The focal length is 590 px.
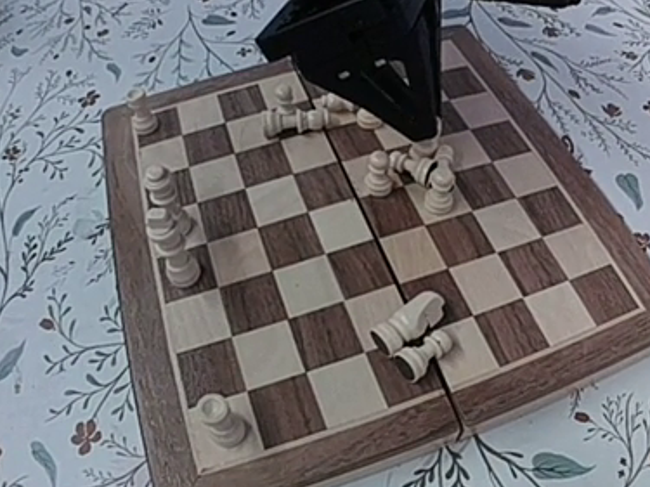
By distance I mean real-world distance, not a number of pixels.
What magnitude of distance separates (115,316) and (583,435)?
0.875 ft

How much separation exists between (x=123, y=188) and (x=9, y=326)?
113 mm

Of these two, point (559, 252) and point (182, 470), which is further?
point (559, 252)

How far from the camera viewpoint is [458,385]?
0.268 meters

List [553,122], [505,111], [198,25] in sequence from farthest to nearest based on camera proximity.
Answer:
[198,25], [553,122], [505,111]

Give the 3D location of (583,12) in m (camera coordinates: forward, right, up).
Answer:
(0.492, 0.242, 0.219)

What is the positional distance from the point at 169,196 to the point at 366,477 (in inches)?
6.90

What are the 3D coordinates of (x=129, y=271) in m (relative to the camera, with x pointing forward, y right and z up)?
(0.318, -0.109, -0.015)

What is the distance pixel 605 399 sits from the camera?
282 mm

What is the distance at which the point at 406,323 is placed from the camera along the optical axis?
0.900 ft

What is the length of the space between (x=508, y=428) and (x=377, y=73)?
0.192 m

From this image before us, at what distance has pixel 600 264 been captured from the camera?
0.994ft

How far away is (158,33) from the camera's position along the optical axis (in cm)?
49.4

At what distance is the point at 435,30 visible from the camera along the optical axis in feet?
0.951

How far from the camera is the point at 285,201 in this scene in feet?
1.110

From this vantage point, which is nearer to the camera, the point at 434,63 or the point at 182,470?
the point at 182,470

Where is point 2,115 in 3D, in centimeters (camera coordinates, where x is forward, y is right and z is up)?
(44.6, -27.6, 10.8)

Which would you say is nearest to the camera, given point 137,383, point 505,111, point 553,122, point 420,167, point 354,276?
point 137,383

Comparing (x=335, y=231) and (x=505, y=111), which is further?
(x=505, y=111)

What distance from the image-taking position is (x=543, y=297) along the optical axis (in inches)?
11.52

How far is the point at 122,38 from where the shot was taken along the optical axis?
0.495m

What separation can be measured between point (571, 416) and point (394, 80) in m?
0.198

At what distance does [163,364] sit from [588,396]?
0.220m
